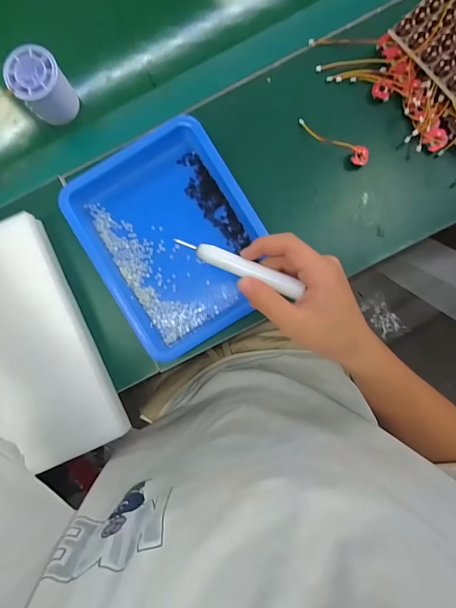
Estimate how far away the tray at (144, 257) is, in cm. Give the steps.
Edge pixels: (120, 151), (228, 327)
Actual span ≈ 22.6 cm
Span in the image = √((228 − 120)² + (327 − 151)²) = 206 px
Focal length ≈ 320 px
Distance = focal length × actual span ÷ span in the image = 320 × 22.6 ÷ 206 = 35.1 cm
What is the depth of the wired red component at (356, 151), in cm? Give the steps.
Edge pixels: (298, 124), (369, 155)
Actual span ≈ 8.5 cm
Span in the image = √((369 − 298)² + (155 − 124)²) = 77 px
Distance = focal length × actual span ÷ span in the image = 320 × 8.5 ÷ 77 = 35.3 cm
